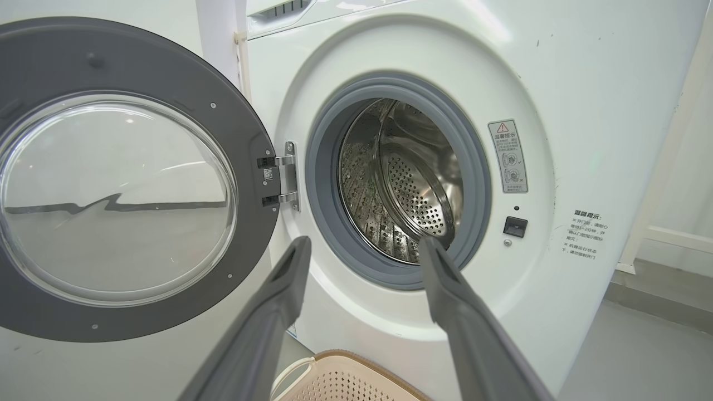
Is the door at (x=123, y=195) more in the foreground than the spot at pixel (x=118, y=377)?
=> yes
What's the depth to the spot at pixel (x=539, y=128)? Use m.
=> 0.273 m
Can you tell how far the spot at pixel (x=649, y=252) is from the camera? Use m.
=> 0.991 m
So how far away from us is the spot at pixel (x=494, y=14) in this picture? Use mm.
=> 263 mm
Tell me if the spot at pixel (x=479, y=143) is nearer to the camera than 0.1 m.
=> no
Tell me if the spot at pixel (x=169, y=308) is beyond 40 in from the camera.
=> no
